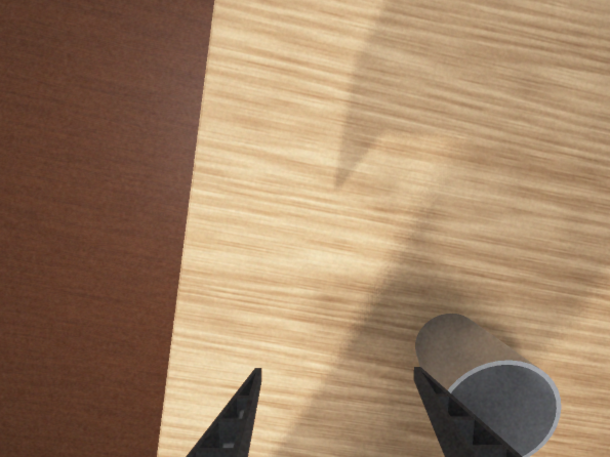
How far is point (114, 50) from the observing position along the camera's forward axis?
1.127 metres

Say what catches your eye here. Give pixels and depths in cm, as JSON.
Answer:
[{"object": "cup", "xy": [491, 389], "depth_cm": 28.7}]

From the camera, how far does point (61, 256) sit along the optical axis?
4.192 feet

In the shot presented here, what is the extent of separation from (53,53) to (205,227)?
1.175 meters

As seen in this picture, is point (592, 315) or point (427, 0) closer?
point (427, 0)

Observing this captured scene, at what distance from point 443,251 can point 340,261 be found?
0.080 metres

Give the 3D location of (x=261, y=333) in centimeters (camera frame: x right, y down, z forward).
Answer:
(-3.4, 8.5, 31.1)

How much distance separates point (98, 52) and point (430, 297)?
1218 millimetres

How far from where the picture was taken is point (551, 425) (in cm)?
23.7

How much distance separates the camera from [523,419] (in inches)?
10.07

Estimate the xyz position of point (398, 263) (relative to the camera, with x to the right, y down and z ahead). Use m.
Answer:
(0.073, 0.028, 0.298)

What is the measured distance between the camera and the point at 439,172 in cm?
28.0

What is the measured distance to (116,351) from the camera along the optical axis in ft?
4.480

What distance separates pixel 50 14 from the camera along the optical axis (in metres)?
1.102

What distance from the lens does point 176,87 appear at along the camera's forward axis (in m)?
1.153

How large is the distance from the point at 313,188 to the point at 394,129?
0.072m
